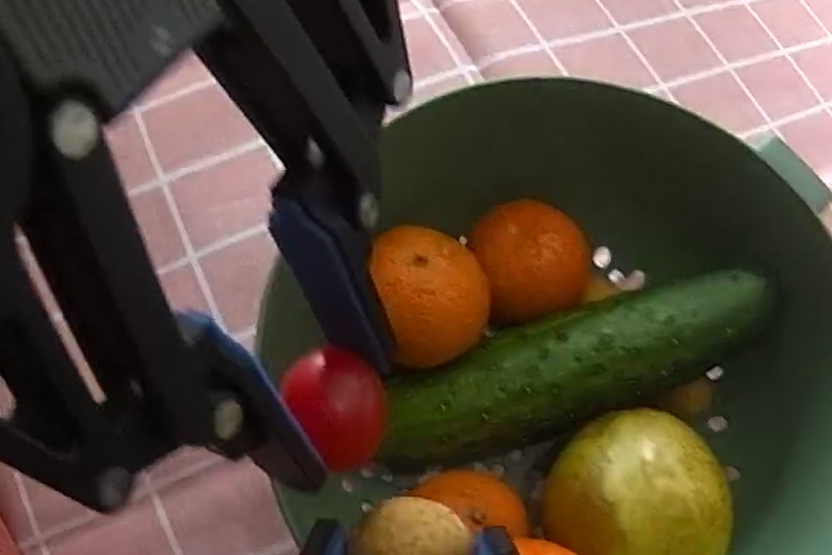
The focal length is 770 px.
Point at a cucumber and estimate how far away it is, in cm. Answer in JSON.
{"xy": [558, 371], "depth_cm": 24.0}
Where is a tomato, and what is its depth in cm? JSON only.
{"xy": [330, 389], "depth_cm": 17.8}
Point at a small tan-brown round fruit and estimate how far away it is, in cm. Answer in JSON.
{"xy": [410, 548], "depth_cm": 14.0}
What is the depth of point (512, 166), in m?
0.259
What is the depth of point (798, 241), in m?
0.234
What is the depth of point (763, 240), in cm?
24.4
